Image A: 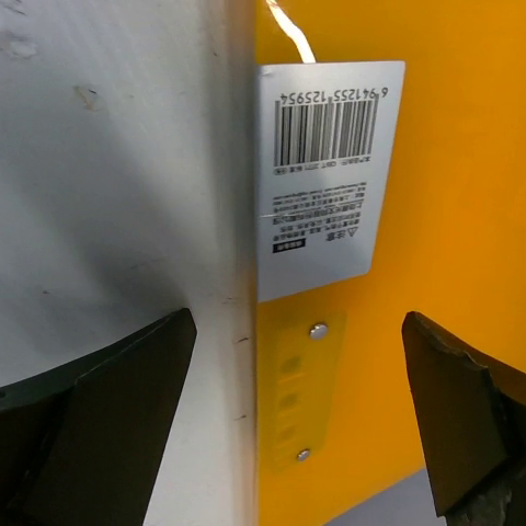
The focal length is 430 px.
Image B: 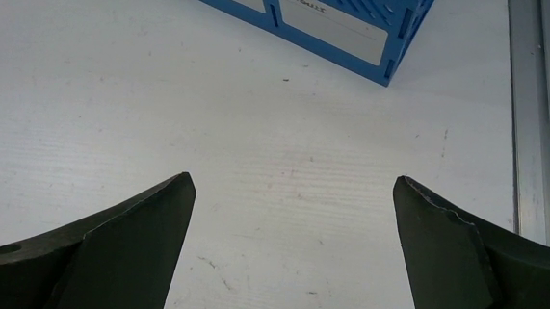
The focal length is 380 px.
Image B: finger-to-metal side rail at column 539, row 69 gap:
29.0 cm
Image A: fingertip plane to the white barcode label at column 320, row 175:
1.7 cm
